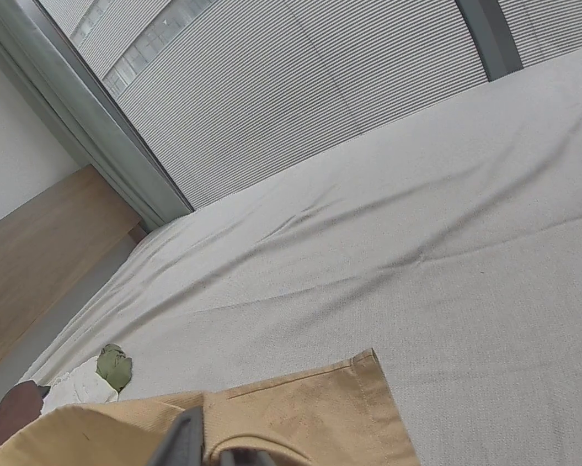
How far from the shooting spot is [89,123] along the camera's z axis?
3.263 ft

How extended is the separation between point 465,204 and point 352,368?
27.0 cm

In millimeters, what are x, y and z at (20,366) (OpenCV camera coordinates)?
(-902, 456, 621)

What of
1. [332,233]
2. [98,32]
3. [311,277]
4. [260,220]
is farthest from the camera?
[98,32]

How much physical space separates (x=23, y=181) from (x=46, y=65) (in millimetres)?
529

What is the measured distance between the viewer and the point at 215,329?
1.356 feet

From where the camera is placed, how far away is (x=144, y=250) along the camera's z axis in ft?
3.511

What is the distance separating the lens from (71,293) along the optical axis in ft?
2.964

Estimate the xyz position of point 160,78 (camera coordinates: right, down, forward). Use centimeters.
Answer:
(-50.8, -66.6, 104.9)

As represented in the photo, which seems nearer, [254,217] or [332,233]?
[332,233]

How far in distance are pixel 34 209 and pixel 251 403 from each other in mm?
1162

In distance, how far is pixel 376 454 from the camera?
0.596ft

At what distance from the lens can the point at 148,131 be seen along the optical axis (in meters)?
1.181

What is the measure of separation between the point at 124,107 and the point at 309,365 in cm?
136.0

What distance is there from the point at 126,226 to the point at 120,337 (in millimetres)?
831

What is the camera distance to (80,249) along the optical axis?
3.160 ft

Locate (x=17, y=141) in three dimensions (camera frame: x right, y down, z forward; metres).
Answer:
(-1.188, -0.467, 0.887)

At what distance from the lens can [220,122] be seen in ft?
3.660

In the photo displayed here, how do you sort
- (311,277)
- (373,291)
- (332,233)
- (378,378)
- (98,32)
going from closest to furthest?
(378,378) < (373,291) < (311,277) < (332,233) < (98,32)

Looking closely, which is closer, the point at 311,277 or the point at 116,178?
the point at 311,277

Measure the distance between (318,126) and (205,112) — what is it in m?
0.454

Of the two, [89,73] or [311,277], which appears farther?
[89,73]

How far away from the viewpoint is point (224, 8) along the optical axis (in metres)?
0.888
